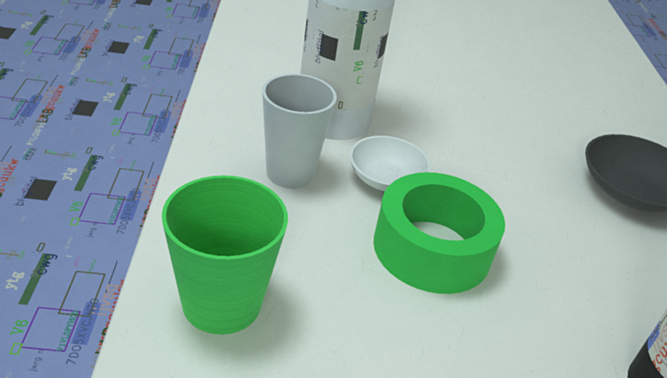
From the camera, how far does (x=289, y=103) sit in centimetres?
69.1

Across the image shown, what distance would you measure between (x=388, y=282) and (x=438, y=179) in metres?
0.114

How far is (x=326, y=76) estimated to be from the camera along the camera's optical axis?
72.2 centimetres

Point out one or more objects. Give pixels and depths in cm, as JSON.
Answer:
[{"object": "cup", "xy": [223, 231], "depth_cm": 56.4}, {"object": "bowl", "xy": [386, 160], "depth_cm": 74.3}]

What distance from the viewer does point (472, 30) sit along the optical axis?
1.037 meters

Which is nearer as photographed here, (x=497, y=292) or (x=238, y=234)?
(x=238, y=234)

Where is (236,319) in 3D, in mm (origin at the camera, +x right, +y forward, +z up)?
(-75, 532, -100)

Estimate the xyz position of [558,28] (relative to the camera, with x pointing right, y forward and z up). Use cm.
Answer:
(35.3, 108.3, 25.1)

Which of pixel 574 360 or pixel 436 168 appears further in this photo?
pixel 436 168

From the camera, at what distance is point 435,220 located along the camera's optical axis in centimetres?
67.9

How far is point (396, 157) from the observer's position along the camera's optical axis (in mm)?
743

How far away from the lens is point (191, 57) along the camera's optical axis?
6.946 ft

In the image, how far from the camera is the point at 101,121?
180.5 centimetres

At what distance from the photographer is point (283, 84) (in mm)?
676

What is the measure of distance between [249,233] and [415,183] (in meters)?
0.174

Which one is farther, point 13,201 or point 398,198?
point 13,201

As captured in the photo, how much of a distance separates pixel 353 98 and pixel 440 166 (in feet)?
0.399

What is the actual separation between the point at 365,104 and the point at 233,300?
318 mm
